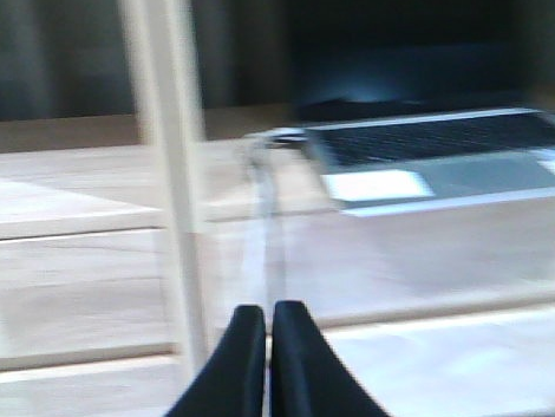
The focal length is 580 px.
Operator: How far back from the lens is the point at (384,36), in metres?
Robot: 0.735 metres
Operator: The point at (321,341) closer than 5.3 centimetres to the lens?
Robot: No
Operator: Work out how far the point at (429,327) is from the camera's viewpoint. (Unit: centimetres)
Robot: 66.8 centimetres
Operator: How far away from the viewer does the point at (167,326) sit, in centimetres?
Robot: 59.4 centimetres
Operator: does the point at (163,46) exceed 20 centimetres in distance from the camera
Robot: Yes
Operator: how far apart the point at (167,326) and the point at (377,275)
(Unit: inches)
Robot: 8.8 inches
